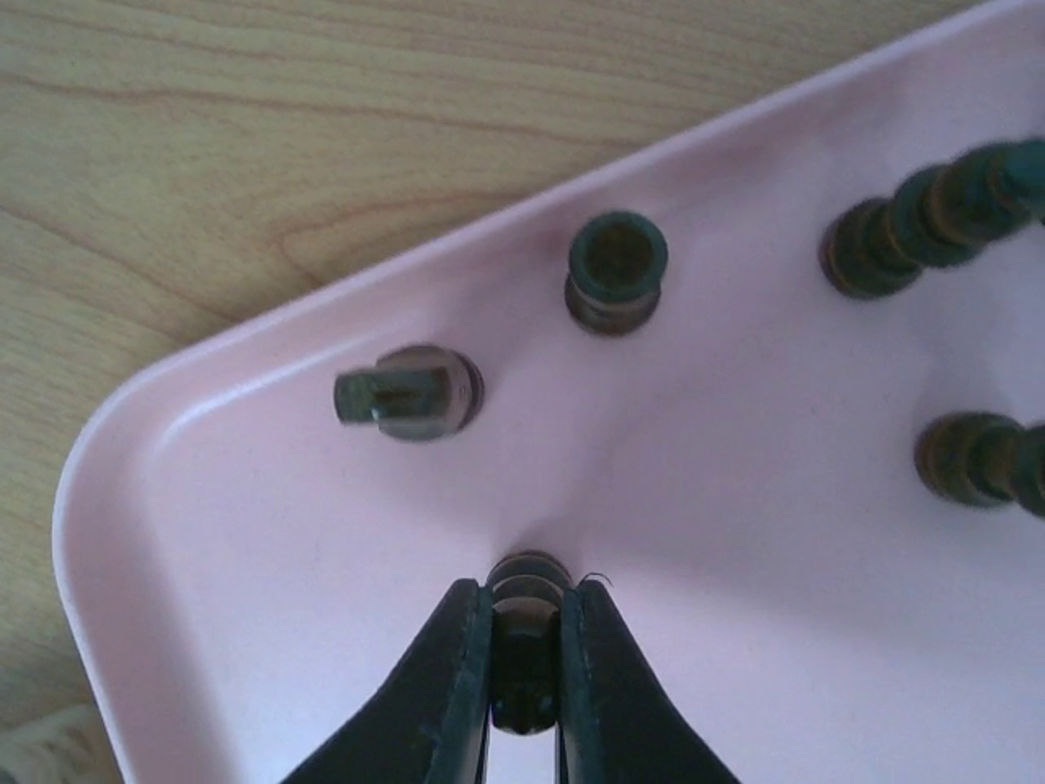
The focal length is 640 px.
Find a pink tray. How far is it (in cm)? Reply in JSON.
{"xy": [840, 624], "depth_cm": 11.4}
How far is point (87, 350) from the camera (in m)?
0.132
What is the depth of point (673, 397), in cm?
11.7
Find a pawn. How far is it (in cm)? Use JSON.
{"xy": [977, 458], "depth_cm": 9.9}
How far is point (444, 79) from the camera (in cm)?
12.5
